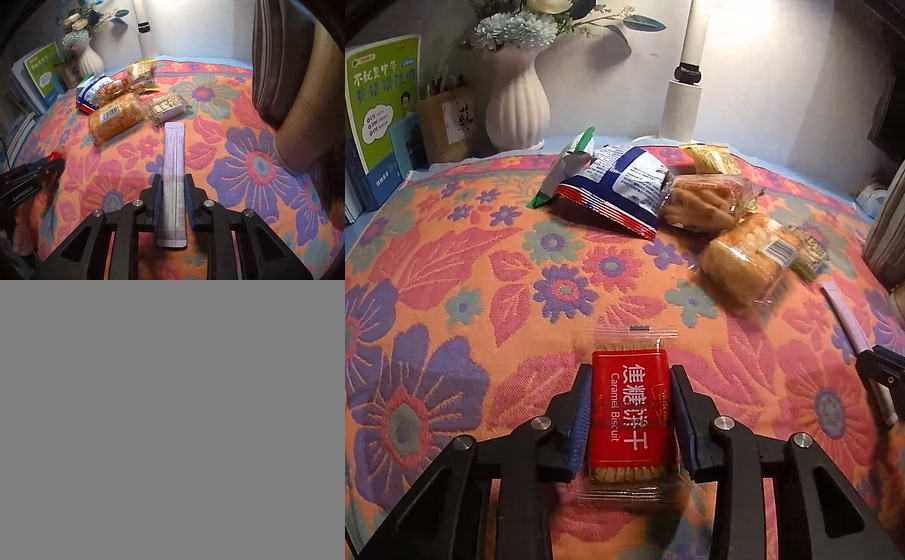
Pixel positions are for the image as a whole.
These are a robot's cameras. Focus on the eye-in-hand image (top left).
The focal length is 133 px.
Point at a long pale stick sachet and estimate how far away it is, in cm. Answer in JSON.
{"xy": [174, 172], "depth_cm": 13.1}
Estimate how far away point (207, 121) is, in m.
0.17
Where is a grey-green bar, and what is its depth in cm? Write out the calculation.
Position in the image: (168, 106)
Endpoints: (148, 115), (183, 98)
Size in the image = √((183 − 148)² + (115 − 98)²) = 39 px
Physical size ≈ 5.4 cm
Depth = focal length × physical size ÷ size in the image = 133 × 5.4 ÷ 39 = 18.4 cm
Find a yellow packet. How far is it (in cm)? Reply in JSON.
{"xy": [140, 67], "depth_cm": 23.0}
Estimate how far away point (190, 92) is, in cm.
21.5
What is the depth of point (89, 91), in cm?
21.8
